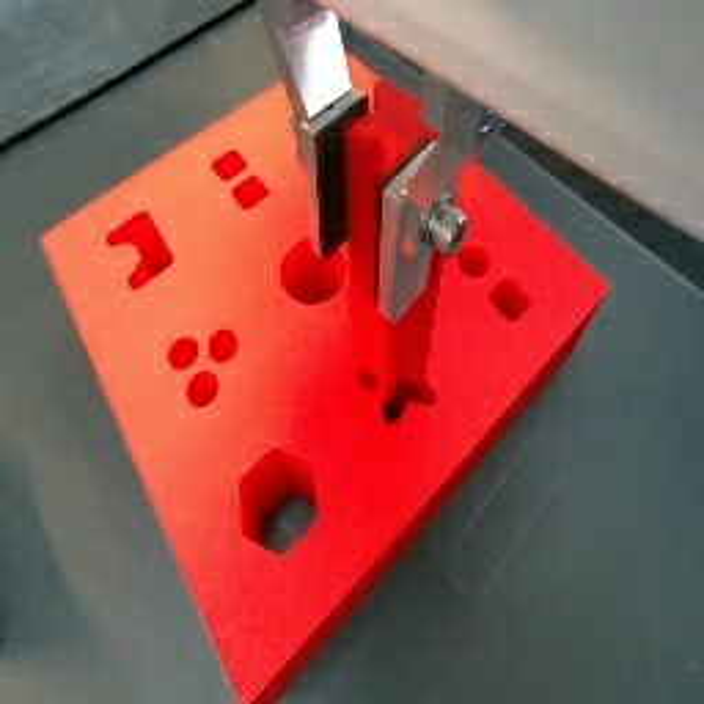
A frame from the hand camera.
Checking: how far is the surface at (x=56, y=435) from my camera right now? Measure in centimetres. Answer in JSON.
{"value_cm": 25.3}
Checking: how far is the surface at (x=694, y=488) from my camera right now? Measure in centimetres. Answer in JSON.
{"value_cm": 23.3}
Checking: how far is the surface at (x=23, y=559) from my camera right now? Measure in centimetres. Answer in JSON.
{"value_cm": 22.6}
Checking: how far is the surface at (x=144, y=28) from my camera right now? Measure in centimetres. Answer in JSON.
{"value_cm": 39.9}
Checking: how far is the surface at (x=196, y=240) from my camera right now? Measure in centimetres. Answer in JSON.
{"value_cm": 24.6}
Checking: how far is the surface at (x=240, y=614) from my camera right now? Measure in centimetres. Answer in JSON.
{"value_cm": 16.7}
